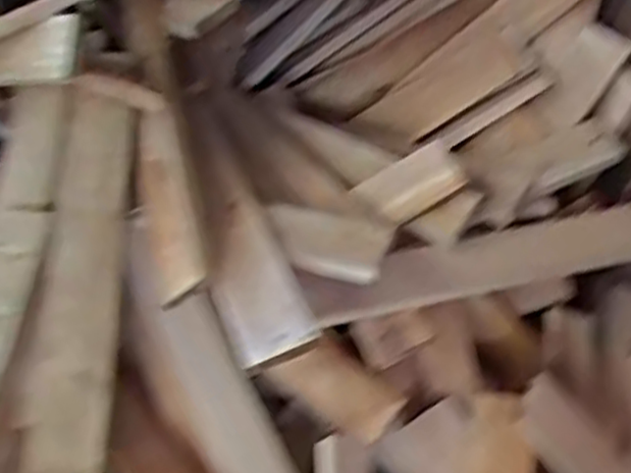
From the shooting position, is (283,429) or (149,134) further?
(283,429)

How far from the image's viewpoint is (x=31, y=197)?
3.212 ft

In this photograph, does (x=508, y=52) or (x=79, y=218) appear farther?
(x=508, y=52)

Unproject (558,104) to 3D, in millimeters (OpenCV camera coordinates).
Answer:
(340, -185, 1079)

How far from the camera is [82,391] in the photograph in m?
0.88

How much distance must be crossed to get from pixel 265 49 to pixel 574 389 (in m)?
0.69

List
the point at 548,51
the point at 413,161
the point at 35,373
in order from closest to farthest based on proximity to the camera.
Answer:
the point at 35,373
the point at 413,161
the point at 548,51

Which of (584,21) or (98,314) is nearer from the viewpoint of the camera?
(98,314)

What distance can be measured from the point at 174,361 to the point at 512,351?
0.48 m

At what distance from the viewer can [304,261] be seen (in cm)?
85.8

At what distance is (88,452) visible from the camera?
0.86 metres

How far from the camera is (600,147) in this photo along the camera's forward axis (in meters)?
1.05

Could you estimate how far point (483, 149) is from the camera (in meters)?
1.06

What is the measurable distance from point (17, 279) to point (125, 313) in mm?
146

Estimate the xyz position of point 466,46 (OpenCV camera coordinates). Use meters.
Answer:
(0.221, -0.278, 1.125)

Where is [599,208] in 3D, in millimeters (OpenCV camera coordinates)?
(383, -38, 1036)

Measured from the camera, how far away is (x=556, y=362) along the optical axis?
1.03 meters

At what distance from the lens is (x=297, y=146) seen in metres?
1.09

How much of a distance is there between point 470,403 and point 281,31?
65.4cm

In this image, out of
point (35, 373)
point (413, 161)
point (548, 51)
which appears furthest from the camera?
point (548, 51)

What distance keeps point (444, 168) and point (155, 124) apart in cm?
36.1

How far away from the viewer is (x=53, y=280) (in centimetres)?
85.4

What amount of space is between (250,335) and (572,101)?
0.60m
